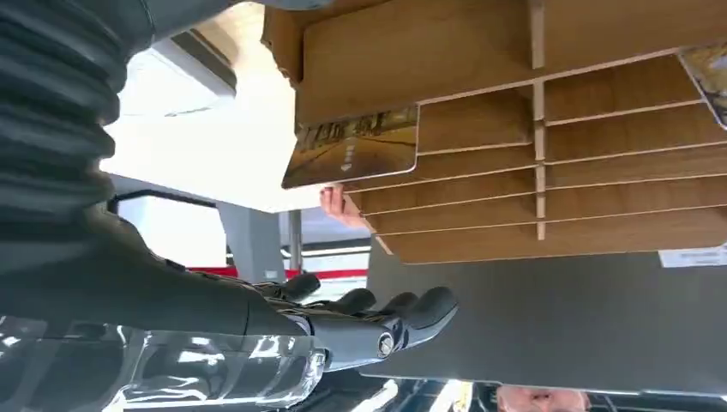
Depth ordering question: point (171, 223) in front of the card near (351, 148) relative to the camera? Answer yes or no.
no

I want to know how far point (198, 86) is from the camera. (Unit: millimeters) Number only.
221

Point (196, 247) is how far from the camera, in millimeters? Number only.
3675

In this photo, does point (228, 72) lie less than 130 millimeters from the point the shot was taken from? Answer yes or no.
no

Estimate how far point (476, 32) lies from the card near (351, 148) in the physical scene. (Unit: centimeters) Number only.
6.6

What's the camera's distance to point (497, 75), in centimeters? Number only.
13.7

